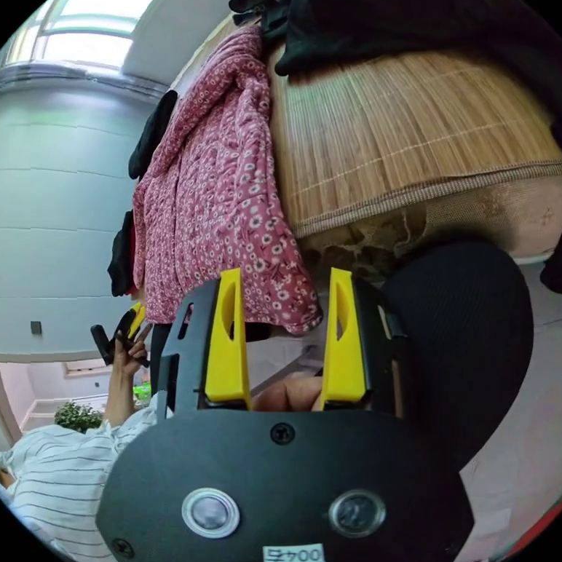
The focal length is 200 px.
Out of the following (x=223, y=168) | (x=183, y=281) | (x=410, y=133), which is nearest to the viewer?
(x=410, y=133)

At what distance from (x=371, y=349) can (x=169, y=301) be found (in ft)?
1.756

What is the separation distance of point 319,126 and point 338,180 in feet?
0.275

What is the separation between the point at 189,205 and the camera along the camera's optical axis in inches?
13.79

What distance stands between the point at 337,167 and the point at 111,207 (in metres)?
2.421

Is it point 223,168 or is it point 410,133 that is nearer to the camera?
point 410,133

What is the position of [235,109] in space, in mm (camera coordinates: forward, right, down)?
(277, -82, -295)

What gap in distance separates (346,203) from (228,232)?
14.9cm

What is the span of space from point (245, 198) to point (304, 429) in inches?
9.29

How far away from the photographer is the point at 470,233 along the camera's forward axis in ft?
0.428

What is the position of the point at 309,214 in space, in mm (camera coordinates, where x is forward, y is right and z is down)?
(205, 29, -69)

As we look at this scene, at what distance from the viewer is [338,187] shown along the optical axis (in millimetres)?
183

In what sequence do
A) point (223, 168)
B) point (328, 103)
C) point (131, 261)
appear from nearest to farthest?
point (328, 103), point (223, 168), point (131, 261)

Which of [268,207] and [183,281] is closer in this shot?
[268,207]

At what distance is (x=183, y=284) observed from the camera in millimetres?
401

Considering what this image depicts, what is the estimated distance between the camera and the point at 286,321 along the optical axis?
0.727 feet

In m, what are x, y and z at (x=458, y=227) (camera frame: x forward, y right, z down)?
(0.135, 0.157, -0.048)

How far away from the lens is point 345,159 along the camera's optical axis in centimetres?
17.6

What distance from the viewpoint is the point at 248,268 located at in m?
0.233

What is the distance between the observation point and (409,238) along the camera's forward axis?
0.173m

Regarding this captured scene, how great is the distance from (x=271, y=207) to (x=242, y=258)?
6.9cm

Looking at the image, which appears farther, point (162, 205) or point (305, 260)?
point (162, 205)

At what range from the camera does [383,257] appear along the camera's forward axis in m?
0.208
